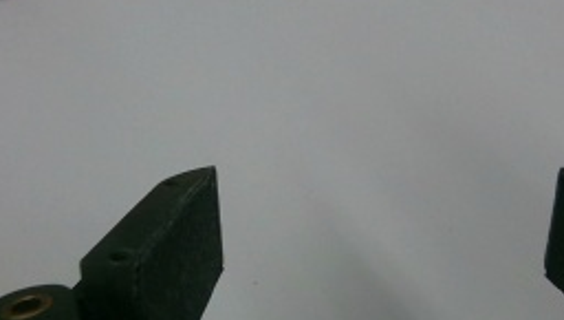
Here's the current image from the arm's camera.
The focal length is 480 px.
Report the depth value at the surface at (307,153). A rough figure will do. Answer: About 19 cm.
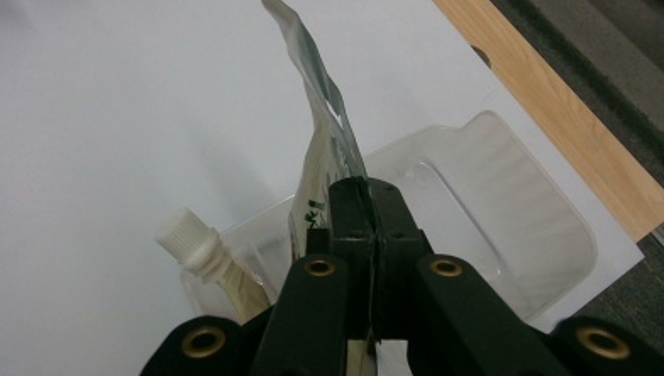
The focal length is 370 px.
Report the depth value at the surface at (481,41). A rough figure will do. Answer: About 43 cm.
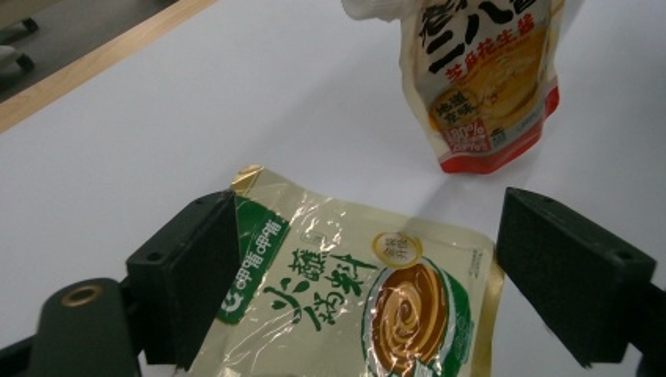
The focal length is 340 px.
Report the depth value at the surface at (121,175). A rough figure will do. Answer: About 26 cm.
